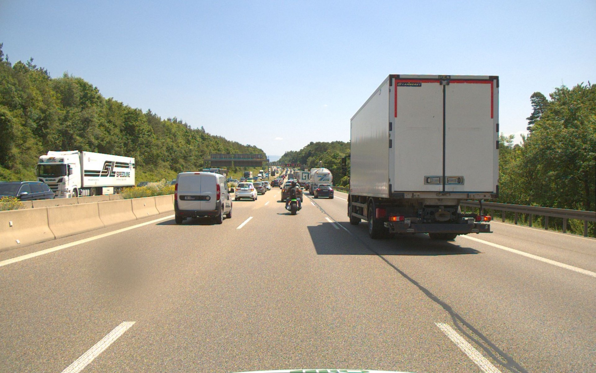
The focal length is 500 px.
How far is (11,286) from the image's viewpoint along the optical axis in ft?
24.2

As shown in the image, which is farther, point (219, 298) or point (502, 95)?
point (502, 95)

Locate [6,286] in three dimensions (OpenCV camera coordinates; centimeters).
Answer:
(-436, 144, 738)

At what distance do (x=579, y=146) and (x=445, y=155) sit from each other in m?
20.0

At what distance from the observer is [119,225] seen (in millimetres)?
17482

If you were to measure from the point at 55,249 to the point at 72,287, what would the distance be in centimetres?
477

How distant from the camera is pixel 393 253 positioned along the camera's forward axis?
1127 cm

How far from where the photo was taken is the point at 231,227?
17468 millimetres

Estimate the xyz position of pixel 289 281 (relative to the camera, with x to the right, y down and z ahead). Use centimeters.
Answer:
(-21, 147, 793)

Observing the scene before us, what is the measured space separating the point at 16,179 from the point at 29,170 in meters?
5.53

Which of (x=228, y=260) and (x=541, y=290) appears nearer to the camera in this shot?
(x=541, y=290)

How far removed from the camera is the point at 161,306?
6202 millimetres

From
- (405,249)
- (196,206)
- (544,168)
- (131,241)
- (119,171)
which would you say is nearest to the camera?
(405,249)

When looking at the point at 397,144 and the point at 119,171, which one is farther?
the point at 119,171

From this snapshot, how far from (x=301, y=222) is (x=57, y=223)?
906 cm

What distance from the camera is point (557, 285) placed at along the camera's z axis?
7.74m

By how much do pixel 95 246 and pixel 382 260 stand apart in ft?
22.2

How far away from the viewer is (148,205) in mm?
22430

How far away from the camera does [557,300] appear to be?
6.74m

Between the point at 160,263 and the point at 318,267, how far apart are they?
2.98 meters

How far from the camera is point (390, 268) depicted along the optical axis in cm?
919

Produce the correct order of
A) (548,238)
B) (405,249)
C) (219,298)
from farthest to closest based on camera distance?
(548,238) > (405,249) > (219,298)

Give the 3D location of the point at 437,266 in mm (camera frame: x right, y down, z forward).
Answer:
(2511, 1483, 9361)
